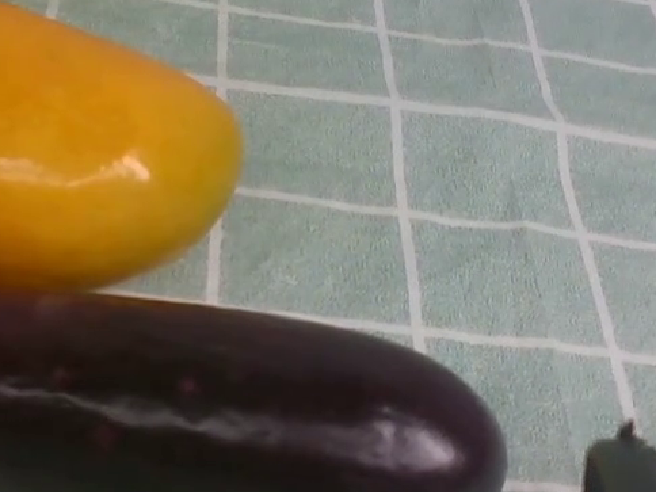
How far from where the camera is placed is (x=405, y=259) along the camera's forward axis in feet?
0.970

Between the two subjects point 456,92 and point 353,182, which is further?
point 456,92

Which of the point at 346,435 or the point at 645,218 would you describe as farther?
the point at 645,218

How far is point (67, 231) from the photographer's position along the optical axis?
0.231 m

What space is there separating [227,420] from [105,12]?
17.7 cm

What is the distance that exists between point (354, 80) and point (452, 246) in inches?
2.58

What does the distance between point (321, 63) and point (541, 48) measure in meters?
0.072

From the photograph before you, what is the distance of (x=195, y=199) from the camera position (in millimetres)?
248

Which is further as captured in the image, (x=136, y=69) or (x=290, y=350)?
(x=136, y=69)

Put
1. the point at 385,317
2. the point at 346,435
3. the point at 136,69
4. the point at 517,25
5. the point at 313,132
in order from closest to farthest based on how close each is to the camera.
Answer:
the point at 346,435 < the point at 136,69 < the point at 385,317 < the point at 313,132 < the point at 517,25

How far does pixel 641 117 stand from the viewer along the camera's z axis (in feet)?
1.170

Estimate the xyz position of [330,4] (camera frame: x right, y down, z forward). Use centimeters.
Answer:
(0.1, -7.2, 36.8)

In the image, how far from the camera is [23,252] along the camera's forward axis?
23.1 cm

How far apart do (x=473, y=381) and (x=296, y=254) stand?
51mm

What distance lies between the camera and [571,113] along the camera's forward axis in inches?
13.86

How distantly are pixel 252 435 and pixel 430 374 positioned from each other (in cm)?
3.7

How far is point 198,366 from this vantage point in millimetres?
202

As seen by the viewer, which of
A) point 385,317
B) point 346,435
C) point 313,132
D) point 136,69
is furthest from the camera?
point 313,132

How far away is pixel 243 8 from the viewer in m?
0.356

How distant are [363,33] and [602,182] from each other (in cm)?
8.3

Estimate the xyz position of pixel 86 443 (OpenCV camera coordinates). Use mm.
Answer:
(-39, 32, 197)

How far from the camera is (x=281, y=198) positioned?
0.991ft

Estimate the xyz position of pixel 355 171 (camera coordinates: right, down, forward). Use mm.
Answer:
(7, -19, 315)
